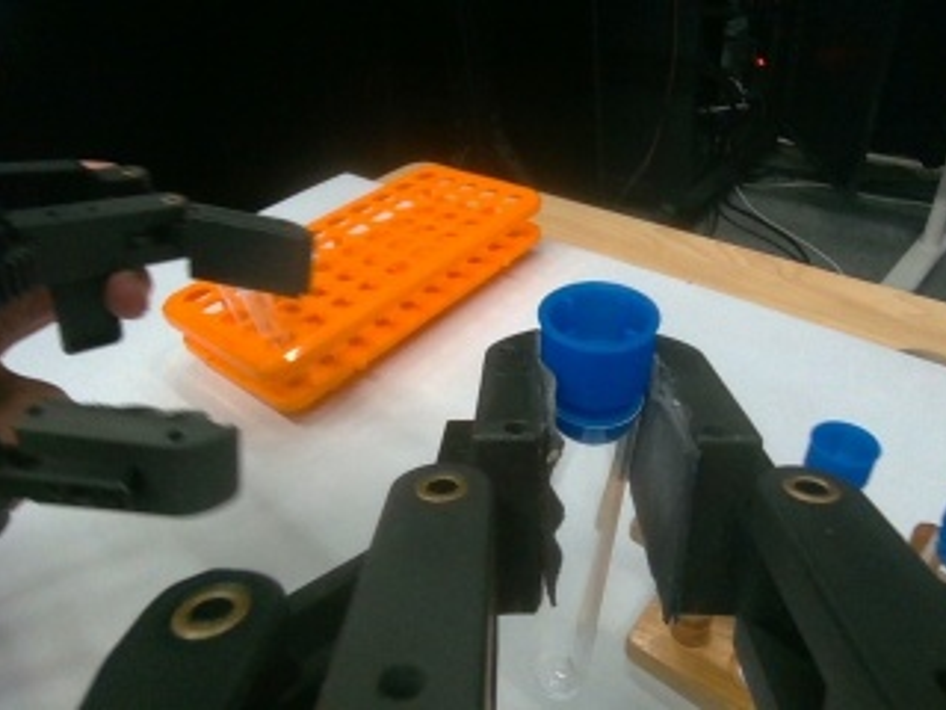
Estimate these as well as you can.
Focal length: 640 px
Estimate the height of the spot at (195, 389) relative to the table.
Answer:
0.0 inches.
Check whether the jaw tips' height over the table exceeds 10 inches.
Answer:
No.
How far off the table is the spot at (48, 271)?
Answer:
6.6 inches.
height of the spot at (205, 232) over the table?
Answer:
6.3 inches.
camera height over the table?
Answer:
9.8 inches.
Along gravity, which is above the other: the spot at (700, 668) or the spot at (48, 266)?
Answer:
The spot at (48, 266).
